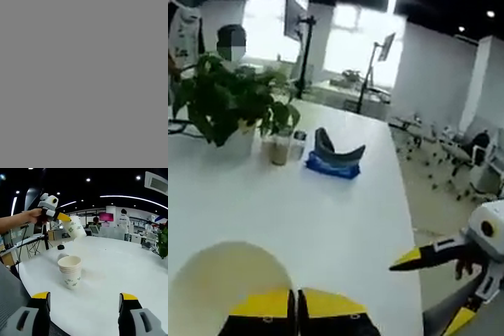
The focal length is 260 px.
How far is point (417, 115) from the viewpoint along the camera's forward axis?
17.012 feet

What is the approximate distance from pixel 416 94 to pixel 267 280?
18.013 feet

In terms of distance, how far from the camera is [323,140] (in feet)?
2.765

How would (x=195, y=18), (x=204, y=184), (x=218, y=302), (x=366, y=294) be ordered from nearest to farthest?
(x=218, y=302) < (x=366, y=294) < (x=204, y=184) < (x=195, y=18)

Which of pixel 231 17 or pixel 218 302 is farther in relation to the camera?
pixel 231 17

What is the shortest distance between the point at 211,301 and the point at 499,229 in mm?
318

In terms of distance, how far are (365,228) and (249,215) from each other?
0.269m

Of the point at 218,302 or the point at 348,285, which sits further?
the point at 348,285

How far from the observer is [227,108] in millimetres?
629

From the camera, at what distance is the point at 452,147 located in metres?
3.164

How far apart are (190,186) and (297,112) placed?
412 millimetres

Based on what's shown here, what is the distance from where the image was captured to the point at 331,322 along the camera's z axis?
3.27 inches

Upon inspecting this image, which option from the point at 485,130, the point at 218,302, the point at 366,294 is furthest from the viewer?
the point at 485,130

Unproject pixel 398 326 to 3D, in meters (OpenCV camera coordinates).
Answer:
(0.113, 0.256, 0.357)

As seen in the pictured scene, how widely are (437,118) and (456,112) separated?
47.3cm

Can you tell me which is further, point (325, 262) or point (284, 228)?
point (284, 228)

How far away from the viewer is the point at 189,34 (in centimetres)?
127.1

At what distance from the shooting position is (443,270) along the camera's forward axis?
1805 mm

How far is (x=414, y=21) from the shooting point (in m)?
4.708

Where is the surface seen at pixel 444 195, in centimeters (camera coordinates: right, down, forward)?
(136.7, 33.3, 300.0)

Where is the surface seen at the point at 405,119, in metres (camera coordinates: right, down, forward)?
(1.482, -0.989, 5.201)

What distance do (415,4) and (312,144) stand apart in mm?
4586

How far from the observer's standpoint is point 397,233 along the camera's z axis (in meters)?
0.611
